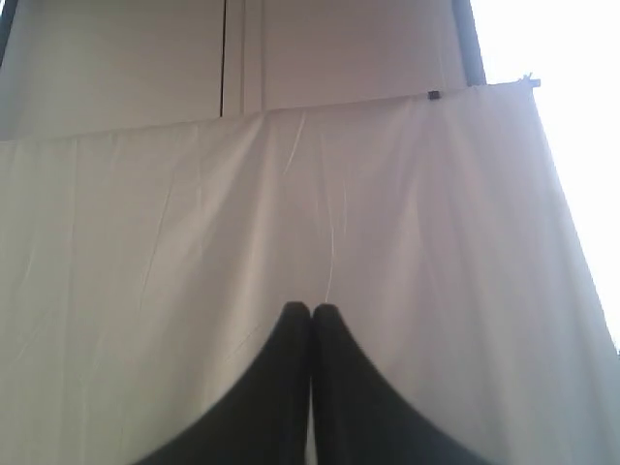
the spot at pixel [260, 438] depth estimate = 64 mm
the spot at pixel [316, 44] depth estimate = 503 mm
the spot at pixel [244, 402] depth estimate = 73 mm
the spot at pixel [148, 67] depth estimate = 523 mm
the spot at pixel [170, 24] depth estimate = 549 mm
